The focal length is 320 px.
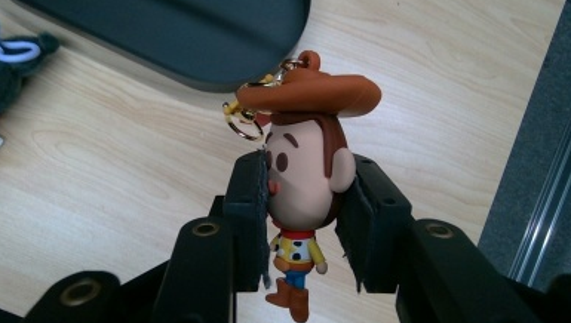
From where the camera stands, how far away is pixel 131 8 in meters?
0.279

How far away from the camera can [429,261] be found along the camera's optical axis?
6.3 cm

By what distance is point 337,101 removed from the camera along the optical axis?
0.090m

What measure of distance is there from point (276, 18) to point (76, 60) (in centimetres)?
17.8

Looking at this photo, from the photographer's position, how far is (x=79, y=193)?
0.265 meters

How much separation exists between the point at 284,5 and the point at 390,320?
0.990ft

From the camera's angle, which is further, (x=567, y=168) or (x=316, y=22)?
(x=567, y=168)

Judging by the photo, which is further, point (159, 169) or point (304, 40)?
point (304, 40)

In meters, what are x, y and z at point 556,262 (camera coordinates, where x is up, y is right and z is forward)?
(-0.320, 0.854, 1.026)

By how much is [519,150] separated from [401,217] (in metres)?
1.174

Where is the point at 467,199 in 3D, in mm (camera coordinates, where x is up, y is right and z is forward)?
(-35, 171, 304)

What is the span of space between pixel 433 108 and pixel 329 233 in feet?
0.500

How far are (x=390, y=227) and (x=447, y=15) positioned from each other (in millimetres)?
314

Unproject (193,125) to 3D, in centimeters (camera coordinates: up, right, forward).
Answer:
(3.2, -8.0, 28.0)

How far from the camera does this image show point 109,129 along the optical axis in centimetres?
27.1

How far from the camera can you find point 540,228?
1024 millimetres

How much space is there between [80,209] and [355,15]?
0.299 meters

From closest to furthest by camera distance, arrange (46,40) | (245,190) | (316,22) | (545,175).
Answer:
(245,190) < (46,40) < (316,22) < (545,175)

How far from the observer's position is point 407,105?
0.997 feet

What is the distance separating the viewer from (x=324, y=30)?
300 mm

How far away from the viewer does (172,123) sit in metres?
0.278

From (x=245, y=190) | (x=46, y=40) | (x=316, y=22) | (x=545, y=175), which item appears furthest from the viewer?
(x=545, y=175)

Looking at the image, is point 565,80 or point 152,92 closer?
point 152,92
